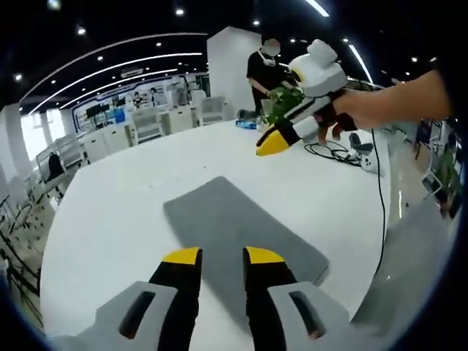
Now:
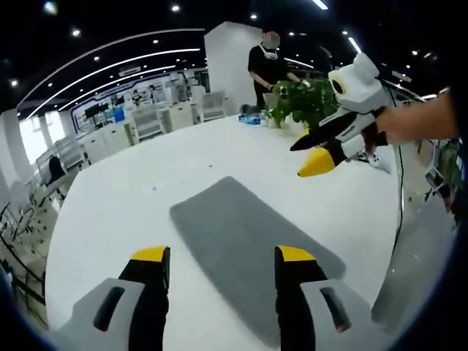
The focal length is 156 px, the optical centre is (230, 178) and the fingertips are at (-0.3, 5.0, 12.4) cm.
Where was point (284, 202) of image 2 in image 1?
[273, 201]
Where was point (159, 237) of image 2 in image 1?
[154, 234]
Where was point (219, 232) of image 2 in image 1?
[208, 227]
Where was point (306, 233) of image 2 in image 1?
[292, 231]
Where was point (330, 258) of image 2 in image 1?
[314, 256]
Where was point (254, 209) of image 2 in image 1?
[242, 207]
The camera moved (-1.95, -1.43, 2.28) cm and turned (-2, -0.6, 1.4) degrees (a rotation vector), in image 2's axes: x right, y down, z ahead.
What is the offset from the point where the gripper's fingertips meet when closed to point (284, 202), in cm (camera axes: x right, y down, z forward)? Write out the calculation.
Match in image 1: (273, 201)
Lens distortion: too large to triangulate
Depth by eye ≈ 35.6 cm
Right of the camera ≈ 13.1 cm
Down from the camera ≈ 5.7 cm
From the fingertips = (right, down, depth) - fingertips = (13.1, 5.7, 35.6) - (-0.3, 5.0, 12.4) = (13.4, 0.7, 23.2) cm
Is that point where the fingertips would close? no
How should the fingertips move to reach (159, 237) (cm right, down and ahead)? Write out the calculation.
Match in image 1: (154, 234)
Lens distortion: too large to triangulate
Depth by eye ≈ 29.2 cm
Right of the camera ≈ -15.1 cm
Down from the camera ≈ 12.6 cm
From the fingertips = (right, down, depth) - fingertips = (-15.1, 12.6, 29.2) - (-0.3, 5.0, 12.4) = (-14.8, 7.6, 16.8) cm
Is that point where the fingertips would close? no
